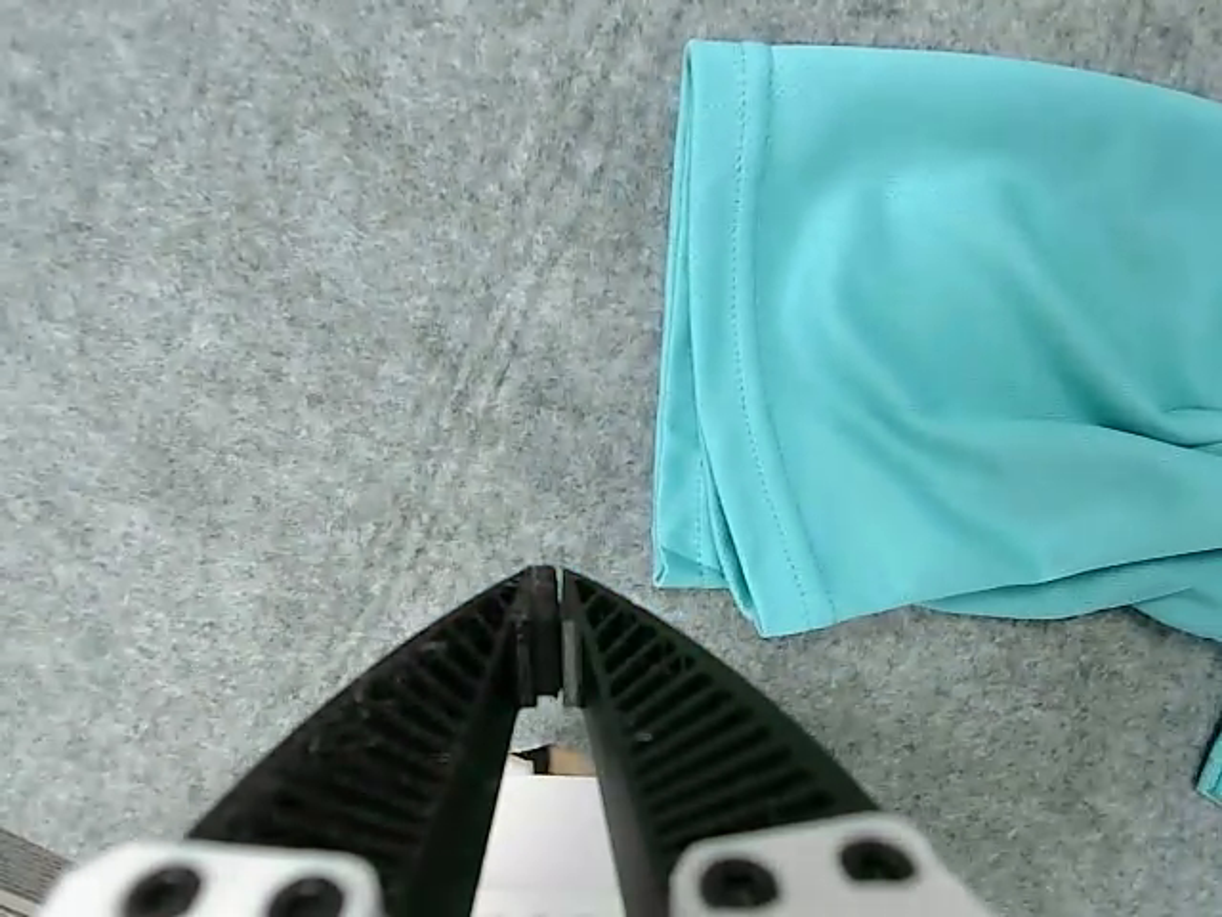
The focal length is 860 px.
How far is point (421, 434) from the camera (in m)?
0.236
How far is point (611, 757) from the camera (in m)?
0.096
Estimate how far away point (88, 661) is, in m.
0.253
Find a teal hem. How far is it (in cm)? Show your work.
Position in the image: (726, 461)
Edges: (685, 70), (747, 613)
Apparent span = sqrt((747 - 685)^2 + (613 - 70)^2) = 547 px
Actual span: about 13.9 cm
Depth = focal length * actual span / apparent span = 860 * 13.9 / 547 = 21.9 cm
